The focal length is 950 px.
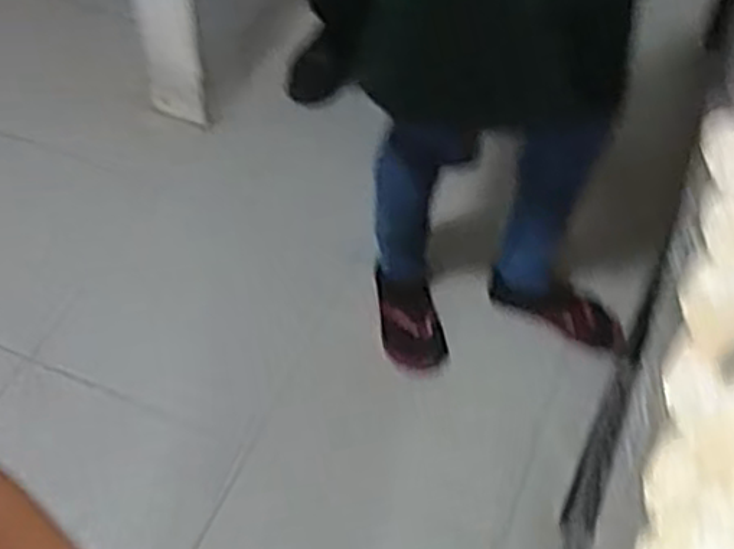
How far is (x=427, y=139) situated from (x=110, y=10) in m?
0.987

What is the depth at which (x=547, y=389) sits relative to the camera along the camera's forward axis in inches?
60.24

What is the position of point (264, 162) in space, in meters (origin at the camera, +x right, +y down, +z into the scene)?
(-0.206, -0.229, 1.932)

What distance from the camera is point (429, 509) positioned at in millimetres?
1474

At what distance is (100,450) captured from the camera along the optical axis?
4.934ft

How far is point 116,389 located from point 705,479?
3.863 ft

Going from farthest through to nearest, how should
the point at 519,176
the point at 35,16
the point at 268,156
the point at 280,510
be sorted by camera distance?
1. the point at 35,16
2. the point at 268,156
3. the point at 519,176
4. the point at 280,510

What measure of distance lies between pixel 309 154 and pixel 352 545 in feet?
2.597

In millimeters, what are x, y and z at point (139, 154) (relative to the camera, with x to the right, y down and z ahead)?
(-468, -248, 1982)

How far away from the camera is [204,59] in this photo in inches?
76.77

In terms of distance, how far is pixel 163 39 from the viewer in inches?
78.35

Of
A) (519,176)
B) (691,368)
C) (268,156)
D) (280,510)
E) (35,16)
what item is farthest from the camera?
(35,16)

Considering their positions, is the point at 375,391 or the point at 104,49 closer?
the point at 375,391

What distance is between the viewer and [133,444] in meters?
1.520

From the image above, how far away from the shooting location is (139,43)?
6.643ft

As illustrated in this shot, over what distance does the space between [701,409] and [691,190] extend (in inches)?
7.58

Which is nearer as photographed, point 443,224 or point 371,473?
point 371,473

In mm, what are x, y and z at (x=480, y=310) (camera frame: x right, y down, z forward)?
(194, 60, 1622)

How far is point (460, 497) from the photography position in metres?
1.471

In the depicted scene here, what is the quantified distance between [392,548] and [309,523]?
13.1 cm

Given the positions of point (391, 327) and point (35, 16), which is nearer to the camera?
point (391, 327)

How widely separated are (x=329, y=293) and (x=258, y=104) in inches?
18.69

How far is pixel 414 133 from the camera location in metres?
1.409
